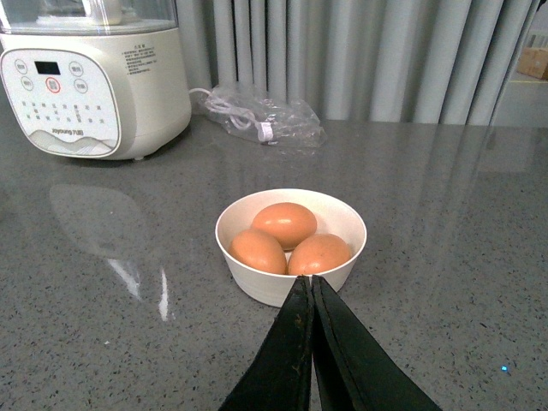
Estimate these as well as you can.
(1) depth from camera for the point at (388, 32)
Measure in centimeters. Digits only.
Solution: 58.6
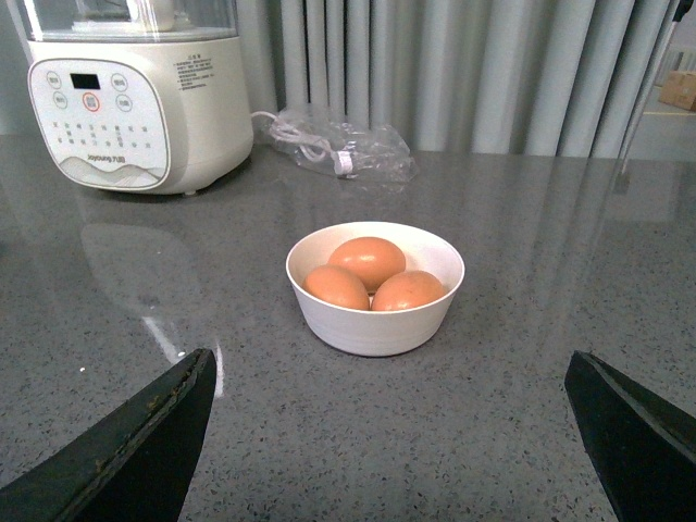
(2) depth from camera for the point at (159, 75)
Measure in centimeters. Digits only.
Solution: 41.5
